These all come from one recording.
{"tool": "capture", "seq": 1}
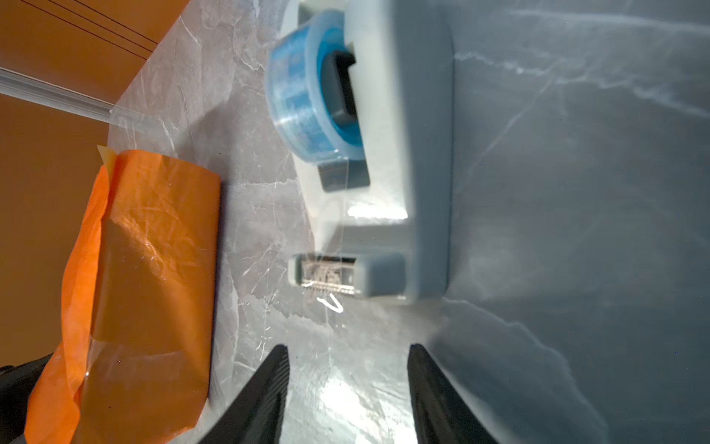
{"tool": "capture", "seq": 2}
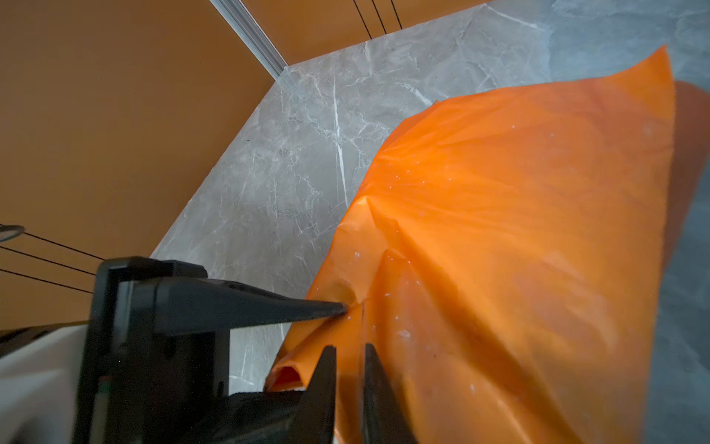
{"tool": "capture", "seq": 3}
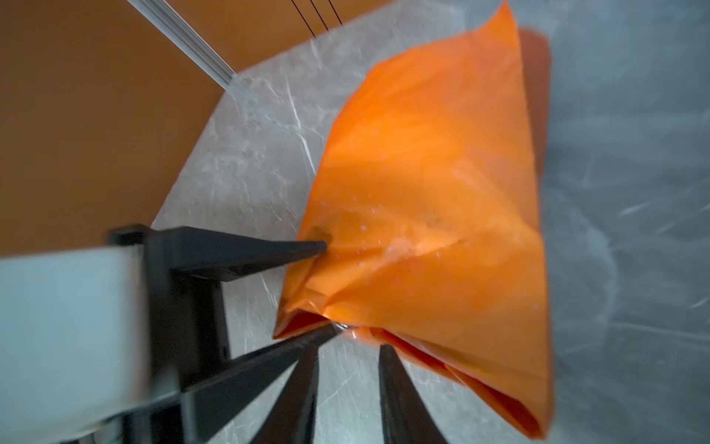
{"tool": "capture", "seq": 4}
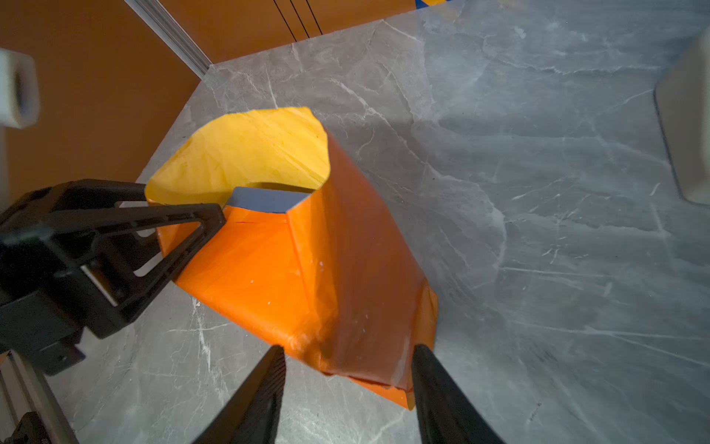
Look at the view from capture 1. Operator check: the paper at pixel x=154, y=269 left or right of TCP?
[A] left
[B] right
[A] left
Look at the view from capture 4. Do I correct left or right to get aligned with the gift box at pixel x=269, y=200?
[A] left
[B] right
[A] left
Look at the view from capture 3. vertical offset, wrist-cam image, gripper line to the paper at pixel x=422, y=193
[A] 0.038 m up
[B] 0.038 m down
[A] 0.038 m up
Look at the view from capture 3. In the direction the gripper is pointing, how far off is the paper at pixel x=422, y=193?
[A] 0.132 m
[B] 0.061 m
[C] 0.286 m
[B] 0.061 m
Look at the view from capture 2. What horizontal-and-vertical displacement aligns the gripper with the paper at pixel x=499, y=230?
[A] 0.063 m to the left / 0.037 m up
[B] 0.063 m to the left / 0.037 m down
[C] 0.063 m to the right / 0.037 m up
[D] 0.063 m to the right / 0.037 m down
[C] 0.063 m to the right / 0.037 m up
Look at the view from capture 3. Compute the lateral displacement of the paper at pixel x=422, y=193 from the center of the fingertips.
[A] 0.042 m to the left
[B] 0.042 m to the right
[B] 0.042 m to the right
